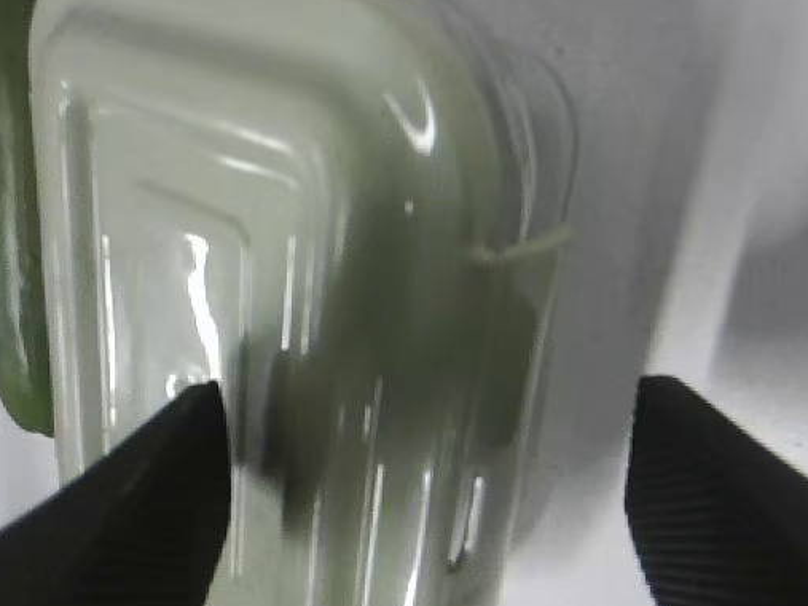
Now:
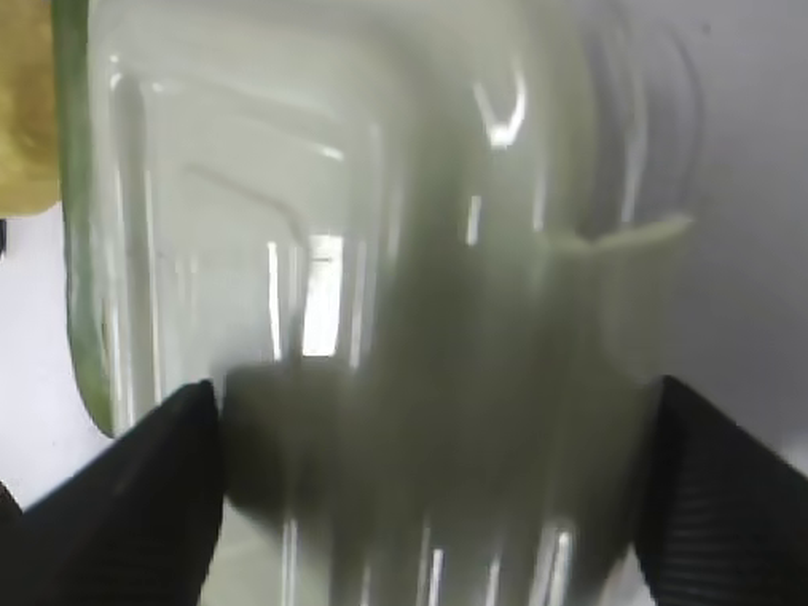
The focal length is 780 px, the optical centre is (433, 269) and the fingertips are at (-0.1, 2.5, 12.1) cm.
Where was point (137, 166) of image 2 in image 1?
[85, 178]
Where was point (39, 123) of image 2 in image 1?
out of view
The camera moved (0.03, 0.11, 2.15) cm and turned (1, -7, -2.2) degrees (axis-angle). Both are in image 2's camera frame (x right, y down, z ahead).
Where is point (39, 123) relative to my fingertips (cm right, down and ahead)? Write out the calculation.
In image 1: out of view, so can't triangulate
Estimated depth: about 23.9 cm
Right of the camera = (x - centre x) * depth / focal length = (39 - 433) * 23.9 / 780 = -12.1 cm
Down from the camera = (y - centre y) * depth / focal length = (123 - 269) * 23.9 / 780 = -4.5 cm
From the fingertips = (right, down, depth) - fingertips = (-12.1, -4.5, 23.9) - (-0.1, 2.5, 12.1) = (-12.0, -7.0, 11.8) cm
Between the fingers? no
